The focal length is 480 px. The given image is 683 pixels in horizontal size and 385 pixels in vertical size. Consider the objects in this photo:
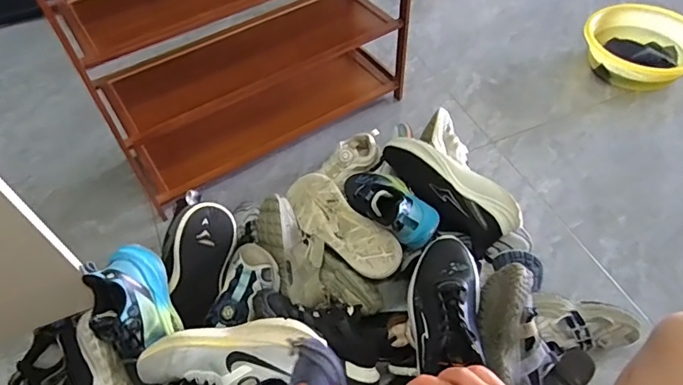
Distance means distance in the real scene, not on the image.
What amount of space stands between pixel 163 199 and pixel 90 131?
0.40 metres

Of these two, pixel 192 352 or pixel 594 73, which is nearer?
pixel 192 352

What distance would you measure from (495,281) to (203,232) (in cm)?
49.3

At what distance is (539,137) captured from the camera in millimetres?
1170

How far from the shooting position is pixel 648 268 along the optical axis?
93.9 cm

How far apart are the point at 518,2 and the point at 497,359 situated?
4.014 feet

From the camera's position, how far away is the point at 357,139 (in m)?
1.07

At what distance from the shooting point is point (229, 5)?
105.1 cm

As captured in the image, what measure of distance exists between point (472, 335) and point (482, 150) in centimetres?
57.5

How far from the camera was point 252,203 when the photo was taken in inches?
39.83

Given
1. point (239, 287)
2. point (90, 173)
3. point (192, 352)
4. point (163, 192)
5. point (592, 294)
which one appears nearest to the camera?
point (192, 352)

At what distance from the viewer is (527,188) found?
42.46 inches

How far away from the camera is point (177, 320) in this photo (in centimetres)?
79.2

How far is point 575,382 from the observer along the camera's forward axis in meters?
0.77

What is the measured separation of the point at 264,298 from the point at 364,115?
1.925 feet

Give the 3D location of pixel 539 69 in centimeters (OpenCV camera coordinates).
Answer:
(53.7, -33.4, 131.2)

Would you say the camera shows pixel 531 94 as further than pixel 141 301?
Yes

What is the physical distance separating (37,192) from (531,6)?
4.823 feet

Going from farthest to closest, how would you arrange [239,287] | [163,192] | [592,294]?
[163,192] → [592,294] → [239,287]

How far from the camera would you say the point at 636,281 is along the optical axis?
928 mm

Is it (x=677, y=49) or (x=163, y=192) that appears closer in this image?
(x=163, y=192)

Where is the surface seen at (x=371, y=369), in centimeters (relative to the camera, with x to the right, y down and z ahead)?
(4.8, 28.7, 78.5)

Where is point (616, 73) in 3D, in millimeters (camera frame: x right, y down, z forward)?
(694, -302, 1221)
